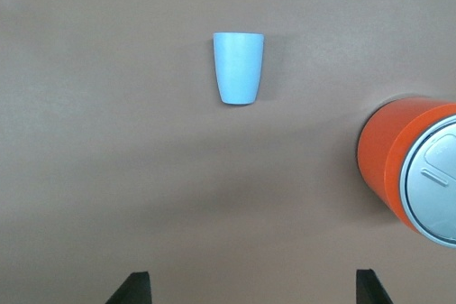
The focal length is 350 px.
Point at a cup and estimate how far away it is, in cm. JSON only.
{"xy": [238, 66], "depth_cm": 52.4}
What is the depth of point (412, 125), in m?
0.425
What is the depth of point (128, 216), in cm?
63.6
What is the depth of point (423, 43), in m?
0.564
